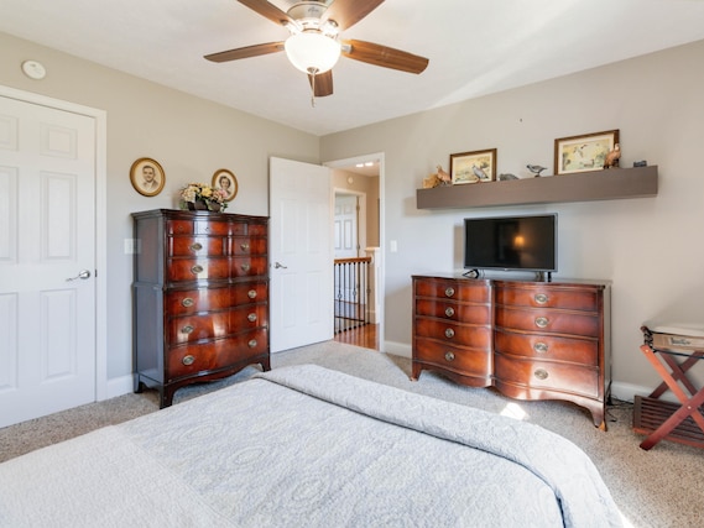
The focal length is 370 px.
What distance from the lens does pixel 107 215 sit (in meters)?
2.96

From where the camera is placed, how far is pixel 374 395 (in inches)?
53.4

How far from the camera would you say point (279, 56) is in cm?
269

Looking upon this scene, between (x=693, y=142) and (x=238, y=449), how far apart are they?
126 inches

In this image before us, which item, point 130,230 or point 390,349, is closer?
point 130,230

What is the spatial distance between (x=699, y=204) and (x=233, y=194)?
375cm

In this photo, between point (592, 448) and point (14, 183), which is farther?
point (14, 183)

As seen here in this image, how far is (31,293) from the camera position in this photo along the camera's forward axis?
2.63m

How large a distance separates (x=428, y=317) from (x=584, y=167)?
1672 millimetres

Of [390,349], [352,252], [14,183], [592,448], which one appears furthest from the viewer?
[352,252]

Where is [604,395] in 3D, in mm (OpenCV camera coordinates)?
(1604, 832, 2312)

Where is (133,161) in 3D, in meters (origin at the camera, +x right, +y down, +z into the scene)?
(-1.76, -0.83, 3.08)

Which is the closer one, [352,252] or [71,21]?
[71,21]

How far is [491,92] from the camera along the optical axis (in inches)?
128

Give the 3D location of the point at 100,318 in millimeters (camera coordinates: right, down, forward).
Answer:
(-1911, 415, 2931)

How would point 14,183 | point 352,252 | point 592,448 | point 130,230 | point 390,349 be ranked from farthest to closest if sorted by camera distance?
point 352,252, point 390,349, point 130,230, point 14,183, point 592,448

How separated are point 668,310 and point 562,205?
1030 mm

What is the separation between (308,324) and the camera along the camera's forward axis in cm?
436

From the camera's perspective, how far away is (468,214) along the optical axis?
135 inches

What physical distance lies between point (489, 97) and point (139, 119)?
9.78ft

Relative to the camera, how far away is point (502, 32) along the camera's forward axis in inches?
92.2

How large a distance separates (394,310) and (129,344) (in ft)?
7.95

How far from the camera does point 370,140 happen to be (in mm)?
4143
